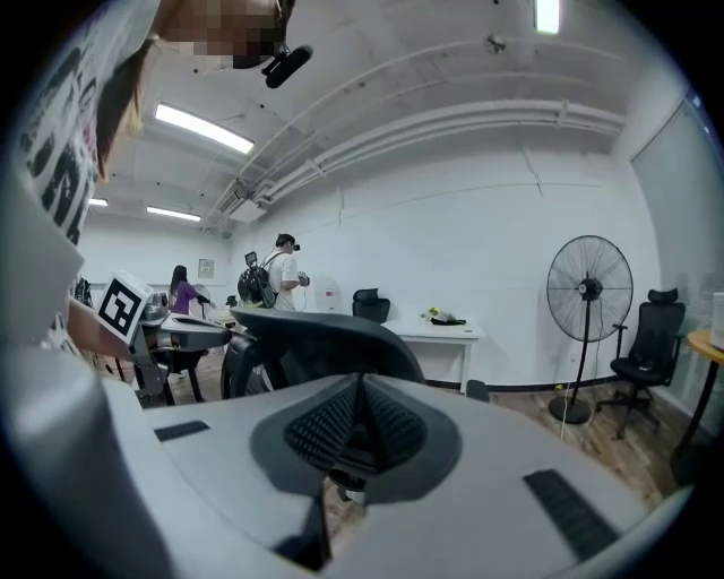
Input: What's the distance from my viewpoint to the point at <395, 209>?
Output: Around 2.00 m.
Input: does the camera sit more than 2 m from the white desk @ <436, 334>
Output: Nope.
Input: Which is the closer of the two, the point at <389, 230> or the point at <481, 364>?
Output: The point at <481, 364>.
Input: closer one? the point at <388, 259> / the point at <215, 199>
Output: The point at <388, 259>.
